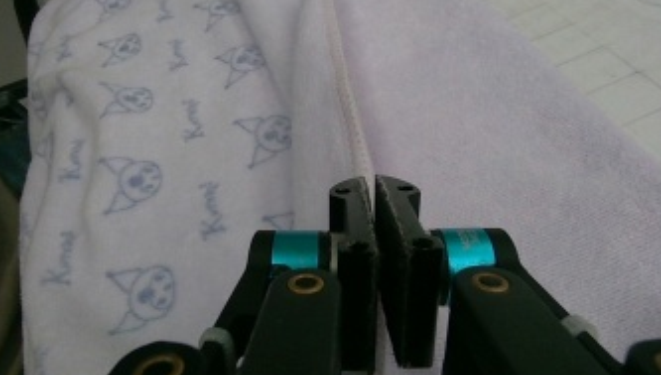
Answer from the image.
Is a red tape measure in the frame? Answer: Nope
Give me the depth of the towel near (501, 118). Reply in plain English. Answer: From where the picture was taken, the towel near (501, 118) is about 6.6 inches away.
